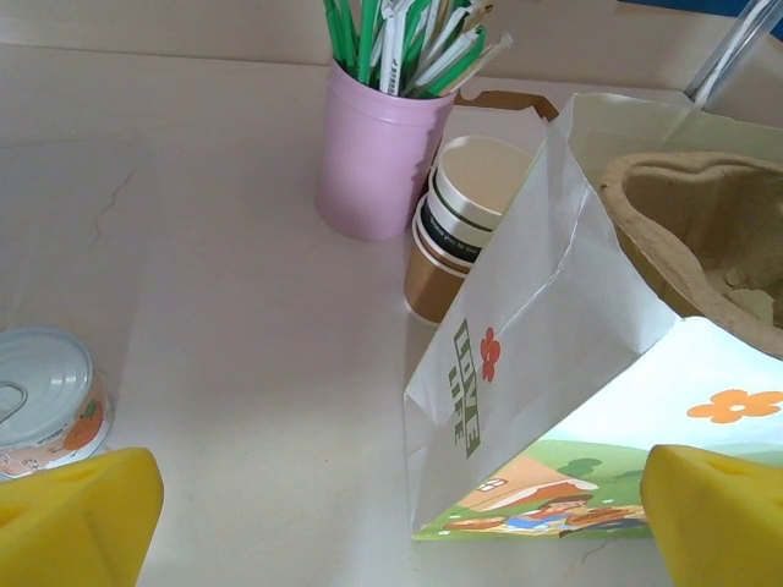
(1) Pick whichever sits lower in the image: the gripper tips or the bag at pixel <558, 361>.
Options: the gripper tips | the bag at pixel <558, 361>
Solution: the gripper tips
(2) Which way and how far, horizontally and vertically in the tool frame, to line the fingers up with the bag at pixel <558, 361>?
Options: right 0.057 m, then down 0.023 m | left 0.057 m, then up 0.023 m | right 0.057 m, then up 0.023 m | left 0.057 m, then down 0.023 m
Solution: right 0.057 m, then down 0.023 m
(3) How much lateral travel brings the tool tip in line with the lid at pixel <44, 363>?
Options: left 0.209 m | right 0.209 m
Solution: left 0.209 m
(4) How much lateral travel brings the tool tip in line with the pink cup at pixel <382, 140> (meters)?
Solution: left 0.012 m
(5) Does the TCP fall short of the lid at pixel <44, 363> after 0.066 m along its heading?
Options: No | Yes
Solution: Yes
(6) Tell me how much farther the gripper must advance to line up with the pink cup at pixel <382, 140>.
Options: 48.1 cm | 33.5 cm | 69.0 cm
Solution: 33.5 cm
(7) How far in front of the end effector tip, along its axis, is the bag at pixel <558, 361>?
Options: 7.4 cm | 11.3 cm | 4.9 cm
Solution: 7.4 cm
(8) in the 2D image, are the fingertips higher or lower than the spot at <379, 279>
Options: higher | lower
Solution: lower
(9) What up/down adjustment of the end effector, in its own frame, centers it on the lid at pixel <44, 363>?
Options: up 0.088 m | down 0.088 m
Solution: down 0.088 m
